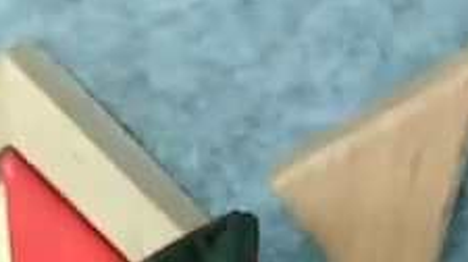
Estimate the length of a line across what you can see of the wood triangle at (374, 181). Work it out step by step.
Actual size ~ 2.2 cm
Endpoints: (292, 158), (454, 204)
Size in the image = sqrt((454 - 292)**2 + (204 - 158)**2) = 168 px
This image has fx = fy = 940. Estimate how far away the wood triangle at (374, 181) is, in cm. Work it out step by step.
Depth = focal length * actual size / size in the image = 940 * 2.2 / 168 = 12.3 cm
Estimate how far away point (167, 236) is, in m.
0.131
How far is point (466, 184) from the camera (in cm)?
13.1
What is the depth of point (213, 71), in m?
0.132
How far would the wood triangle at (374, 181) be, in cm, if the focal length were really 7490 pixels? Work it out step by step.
Depth = focal length * actual size / size in the image = 7490 * 2.2 / 168 = 98.1 cm
